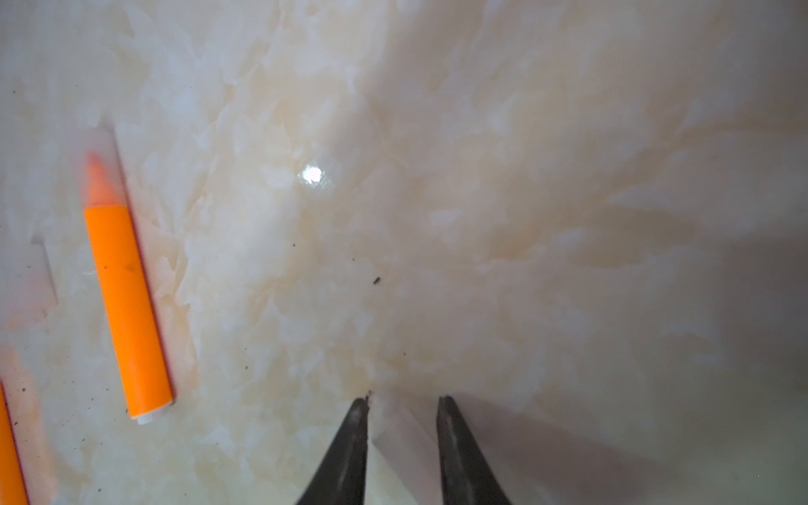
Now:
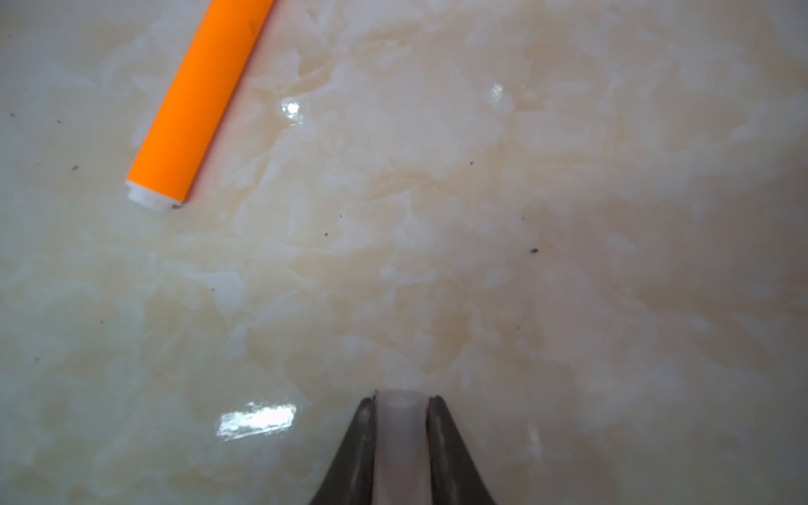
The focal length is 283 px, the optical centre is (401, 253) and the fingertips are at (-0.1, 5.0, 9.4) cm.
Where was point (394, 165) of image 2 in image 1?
[252, 287]
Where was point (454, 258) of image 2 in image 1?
[326, 328]
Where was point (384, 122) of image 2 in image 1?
[229, 261]
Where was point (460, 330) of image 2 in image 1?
[363, 383]
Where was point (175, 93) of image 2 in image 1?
[121, 346]
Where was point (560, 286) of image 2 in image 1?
[416, 295]
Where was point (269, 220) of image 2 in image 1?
[215, 379]
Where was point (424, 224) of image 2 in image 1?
[294, 316]
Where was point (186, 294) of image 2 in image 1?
[208, 454]
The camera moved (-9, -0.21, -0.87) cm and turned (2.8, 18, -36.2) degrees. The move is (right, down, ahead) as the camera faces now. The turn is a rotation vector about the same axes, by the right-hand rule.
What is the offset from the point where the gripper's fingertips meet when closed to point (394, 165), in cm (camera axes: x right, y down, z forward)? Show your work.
Same point in image 1: (252, 287)
Lens distortion: small
With the camera's turn undone = (252, 287) rotated by (-2.8, -18, 36.2) degrees = (124, 159)
Shift in x = 124 - 394 = -270 px
Pixels from centre = 124 - 401 = -277 px
Depth = (focal length × move right - pixels from centre × move ahead) / shift = (283 × (-9) - (-277) × (-0.87)) / (-270) = (-2547 - 240.99) / (-270) = -2787.99 / (-270) = 10.3 cm
Right of the camera ≈ -0.3 cm
Down from the camera ≈ -3.0 cm
Offset = (right, down, depth) - fingertips = (-0.3, -3.0, 10.3) - (-0.1, 5.0, 9.4) = (-0.2, -8.0, 0.9) cm
If I closed now, would that point be between the fingertips? no
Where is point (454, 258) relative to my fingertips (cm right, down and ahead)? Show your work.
Same point in image 1: (326, 328)
Lens distortion: small
With the camera's turn undone = (326, 328) rotated by (-2.8, -18, 36.2) degrees = (180, 256)
Shift in x = 180 - 454 = -274 px
Pixels from centre = 180 - 401 = -221 px
Depth = (focal length × move right - pixels from centre × move ahead) / shift = (283 × (-9) - (-221) × (-0.87)) / (-274) = (-2547 - 192.27) / (-274) = -2739.27 / (-274) = 10.0 cm
Right of the camera = (x - centre x) × depth / focal length = (454 - 401) × 10.0 / 283 = 1.9 cm
Down from the camera = (y - centre y) × depth / focal length = (258 - 253) × 10.0 / 283 = 0.2 cm
Offset = (right, down, depth) - fingertips = (1.9, 0.2, 10.0) - (-0.1, 5.0, 9.4) = (2.0, -4.8, 0.6) cm
If I closed now, would that point be between the fingertips? no
